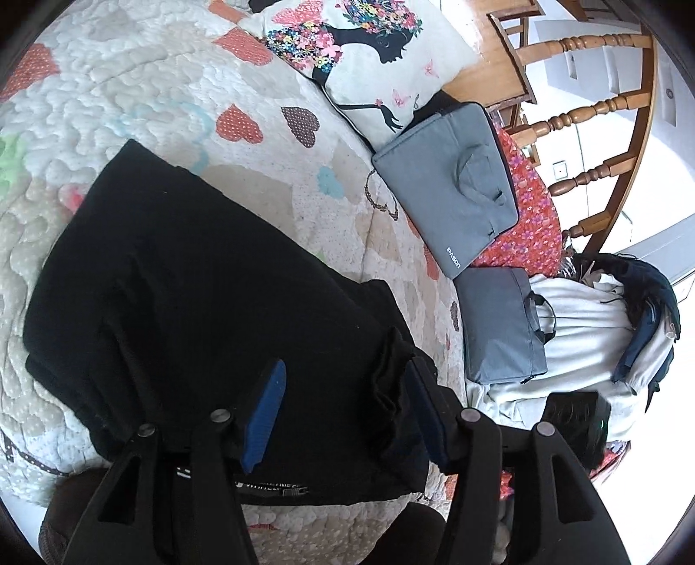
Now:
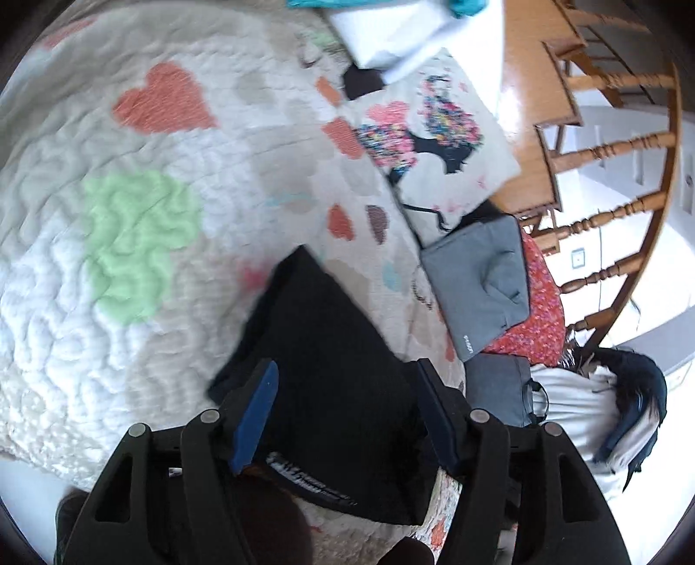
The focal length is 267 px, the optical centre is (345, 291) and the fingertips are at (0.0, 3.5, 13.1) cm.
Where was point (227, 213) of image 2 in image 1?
[56, 144]
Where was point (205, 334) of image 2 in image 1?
[23, 288]
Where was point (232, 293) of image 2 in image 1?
[53, 228]
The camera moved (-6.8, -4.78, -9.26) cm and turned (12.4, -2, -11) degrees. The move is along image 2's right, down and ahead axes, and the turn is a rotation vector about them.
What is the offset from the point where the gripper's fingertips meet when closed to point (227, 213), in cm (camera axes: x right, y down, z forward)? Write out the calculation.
In image 1: (56, 144)
Lens distortion: too large to triangulate
Depth by eye ≈ 19.0 cm
Right of the camera ≈ -9.3 cm
Down from the camera ≈ -6.2 cm
From the fingertips = (right, down, depth) − fingertips = (-9.3, -6.2, 19.0) − (0.0, 3.5, 13.1) = (-9.3, -9.7, 5.9) cm
Between the fingers? no
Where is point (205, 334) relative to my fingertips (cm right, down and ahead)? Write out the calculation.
In image 1: (23, 288)
Lens distortion: too large to triangulate
Depth by eye ≈ 15.6 cm
Right of the camera ≈ -9.2 cm
Down from the camera ≈ 2.8 cm
From the fingertips = (right, down, depth) − fingertips = (-9.2, 2.8, 15.6) − (0.0, 3.5, 13.1) = (-9.2, -0.7, 2.5) cm
Between the fingers? no
